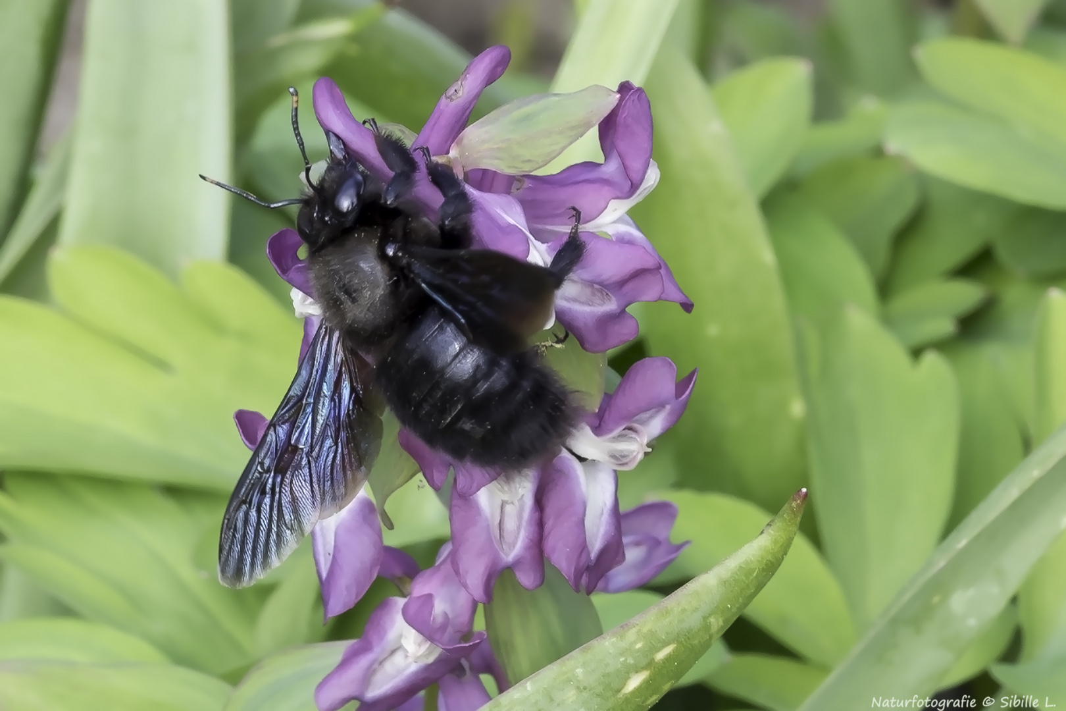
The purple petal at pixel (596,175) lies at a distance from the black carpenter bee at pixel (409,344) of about 15 millimeters.
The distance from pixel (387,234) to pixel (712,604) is 30 millimeters.
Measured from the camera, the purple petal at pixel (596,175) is 80 millimeters away.
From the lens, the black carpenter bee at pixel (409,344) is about 82 millimeters away.
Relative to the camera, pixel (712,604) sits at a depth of 74 millimeters.
